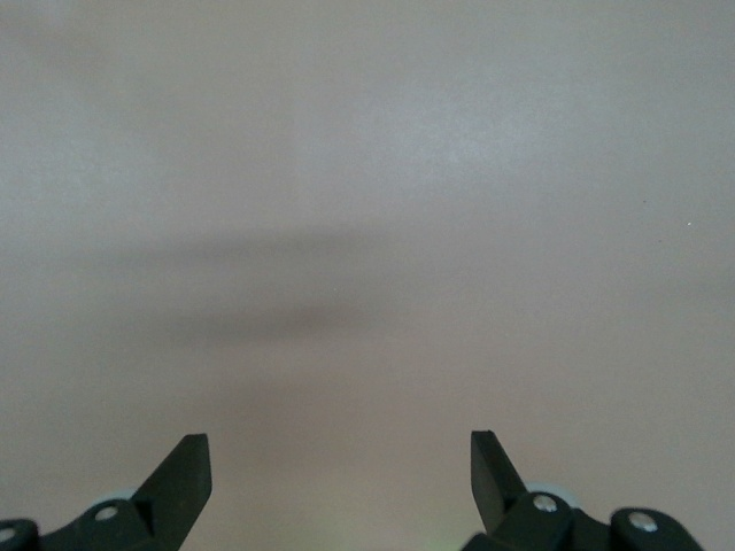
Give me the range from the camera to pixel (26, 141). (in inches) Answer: 22.2
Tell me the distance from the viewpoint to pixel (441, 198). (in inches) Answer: 22.2
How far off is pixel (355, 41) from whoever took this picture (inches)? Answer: 20.8
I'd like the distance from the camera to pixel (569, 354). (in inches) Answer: 23.8
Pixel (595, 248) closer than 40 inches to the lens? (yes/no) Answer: Yes.
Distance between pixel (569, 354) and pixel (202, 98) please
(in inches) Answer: 23.0
